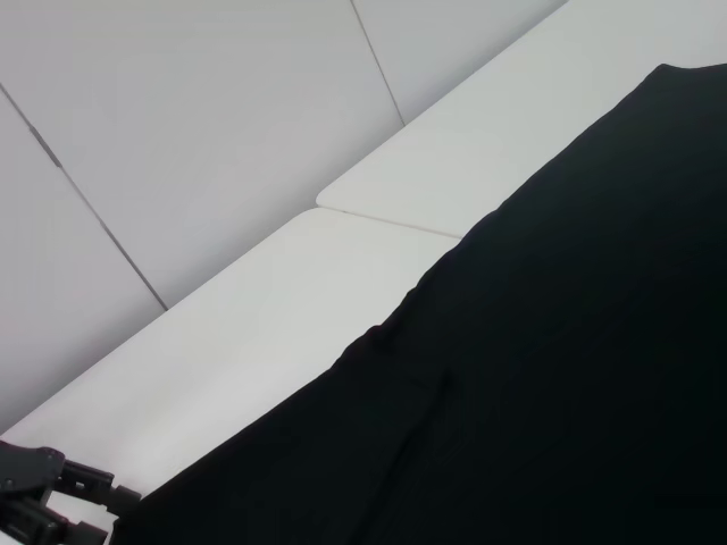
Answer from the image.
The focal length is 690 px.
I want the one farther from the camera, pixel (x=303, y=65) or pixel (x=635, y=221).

Pixel (x=303, y=65).

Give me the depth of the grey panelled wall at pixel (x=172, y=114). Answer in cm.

Approximately 74.5 centimetres.

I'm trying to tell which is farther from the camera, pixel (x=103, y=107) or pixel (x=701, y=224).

Pixel (x=103, y=107).

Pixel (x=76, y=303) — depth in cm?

Approximately 73.7 centimetres.

